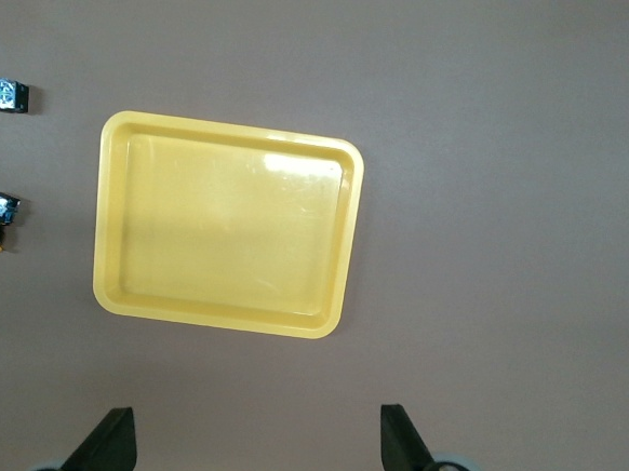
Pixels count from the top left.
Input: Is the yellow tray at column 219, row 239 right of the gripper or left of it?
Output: Left.
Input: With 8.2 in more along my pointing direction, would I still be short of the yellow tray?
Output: Yes.
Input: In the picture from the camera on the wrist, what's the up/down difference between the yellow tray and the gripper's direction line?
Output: Up 1.6 in.
